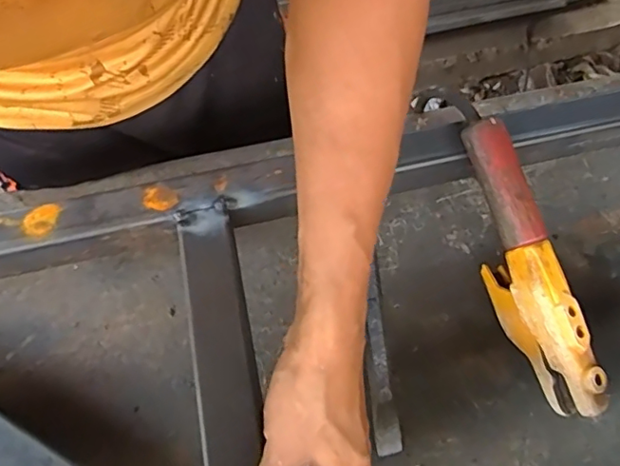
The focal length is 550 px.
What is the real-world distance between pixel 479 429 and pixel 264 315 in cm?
20.7

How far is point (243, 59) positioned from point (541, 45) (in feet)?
4.048

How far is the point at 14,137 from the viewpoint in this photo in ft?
1.690

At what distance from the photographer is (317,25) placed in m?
0.291

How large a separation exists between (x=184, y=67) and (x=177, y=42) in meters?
0.028

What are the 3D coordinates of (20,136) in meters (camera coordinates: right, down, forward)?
(-0.255, -0.086, 0.515)

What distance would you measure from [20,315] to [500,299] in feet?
1.393

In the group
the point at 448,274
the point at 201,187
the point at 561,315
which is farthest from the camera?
the point at 448,274

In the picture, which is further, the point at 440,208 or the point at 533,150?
the point at 440,208

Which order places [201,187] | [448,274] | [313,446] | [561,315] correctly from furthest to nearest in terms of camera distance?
1. [448,274]
2. [201,187]
3. [561,315]
4. [313,446]

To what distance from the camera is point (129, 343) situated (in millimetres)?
503

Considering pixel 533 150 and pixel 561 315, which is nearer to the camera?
pixel 561 315

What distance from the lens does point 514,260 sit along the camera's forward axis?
17.01 inches

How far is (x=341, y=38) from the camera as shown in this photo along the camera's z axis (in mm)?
282

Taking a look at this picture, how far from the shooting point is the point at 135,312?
1.700ft

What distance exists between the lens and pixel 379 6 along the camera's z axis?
0.926 ft

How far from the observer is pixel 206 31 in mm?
494

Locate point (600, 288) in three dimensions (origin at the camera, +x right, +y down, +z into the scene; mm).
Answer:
(274, 53, 498)

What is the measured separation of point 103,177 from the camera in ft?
1.930

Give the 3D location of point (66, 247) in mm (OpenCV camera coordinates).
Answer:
(-188, 11, 453)

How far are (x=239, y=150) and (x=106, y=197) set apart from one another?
0.172 m

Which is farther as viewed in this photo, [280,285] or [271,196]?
[280,285]

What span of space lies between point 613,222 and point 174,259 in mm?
436
